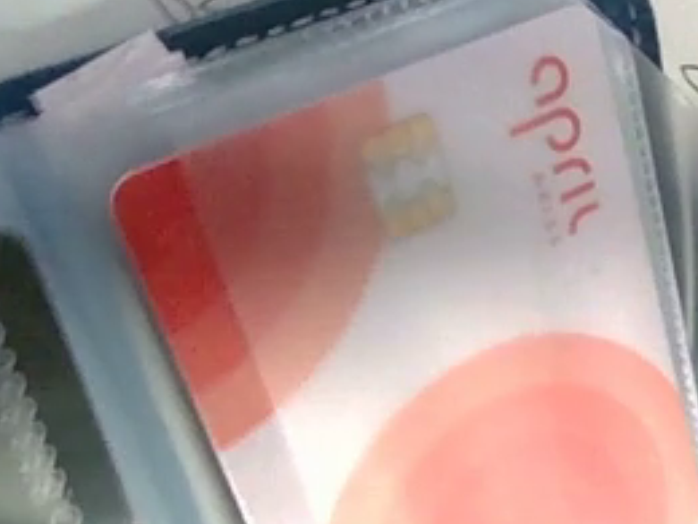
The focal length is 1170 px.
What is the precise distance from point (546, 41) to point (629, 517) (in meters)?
0.060

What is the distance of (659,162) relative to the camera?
136 millimetres

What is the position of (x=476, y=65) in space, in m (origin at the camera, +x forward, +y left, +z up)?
(0.121, -0.013, 0.020)

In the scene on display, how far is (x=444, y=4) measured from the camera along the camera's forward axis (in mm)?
123

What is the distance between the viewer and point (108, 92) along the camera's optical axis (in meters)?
0.110

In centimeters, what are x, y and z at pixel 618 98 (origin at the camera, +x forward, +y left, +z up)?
(13.0, -3.0, 1.9)

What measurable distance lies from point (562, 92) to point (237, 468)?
5.2 cm

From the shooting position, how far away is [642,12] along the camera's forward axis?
0.143 meters

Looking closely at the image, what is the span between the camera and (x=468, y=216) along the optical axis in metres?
0.122

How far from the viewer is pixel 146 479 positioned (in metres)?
0.111

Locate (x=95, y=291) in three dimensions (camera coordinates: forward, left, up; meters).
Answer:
(0.106, 0.020, -0.003)

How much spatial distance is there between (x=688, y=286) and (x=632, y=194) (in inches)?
0.70

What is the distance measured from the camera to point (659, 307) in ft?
0.452

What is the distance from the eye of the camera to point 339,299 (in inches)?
4.63

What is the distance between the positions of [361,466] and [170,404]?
0.070ft

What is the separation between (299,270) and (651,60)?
5.8cm

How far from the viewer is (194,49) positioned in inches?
4.61

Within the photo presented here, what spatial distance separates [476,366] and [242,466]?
0.027 meters
